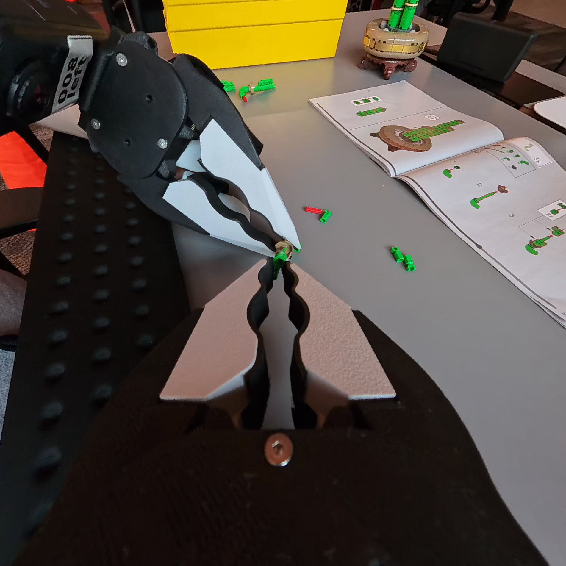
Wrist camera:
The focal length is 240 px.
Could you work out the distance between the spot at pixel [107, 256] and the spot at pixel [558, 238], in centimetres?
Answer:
38.2 centimetres
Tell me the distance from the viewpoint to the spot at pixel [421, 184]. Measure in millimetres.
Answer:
246 millimetres
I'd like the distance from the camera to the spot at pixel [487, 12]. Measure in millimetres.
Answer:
2485 millimetres
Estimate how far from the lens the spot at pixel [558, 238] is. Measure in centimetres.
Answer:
21.9 centimetres
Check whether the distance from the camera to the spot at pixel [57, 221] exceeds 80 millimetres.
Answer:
yes
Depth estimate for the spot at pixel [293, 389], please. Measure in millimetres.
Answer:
146 millimetres
